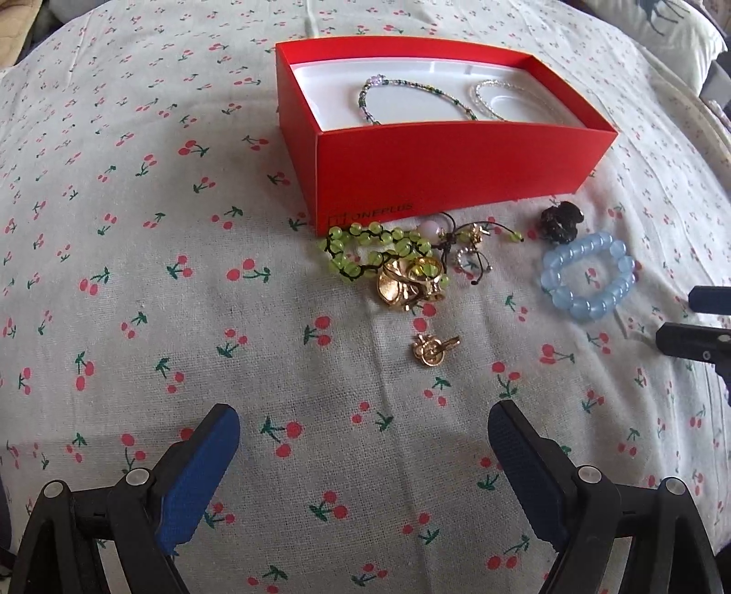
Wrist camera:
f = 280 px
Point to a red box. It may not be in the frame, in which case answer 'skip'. 457,170
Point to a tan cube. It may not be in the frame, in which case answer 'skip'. skip
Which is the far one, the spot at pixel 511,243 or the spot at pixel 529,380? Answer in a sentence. The spot at pixel 511,243 lies farther out.
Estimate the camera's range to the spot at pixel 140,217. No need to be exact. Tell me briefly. Somewhere near 6 inches.
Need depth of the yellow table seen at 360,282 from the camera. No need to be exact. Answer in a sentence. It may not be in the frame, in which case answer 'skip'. skip
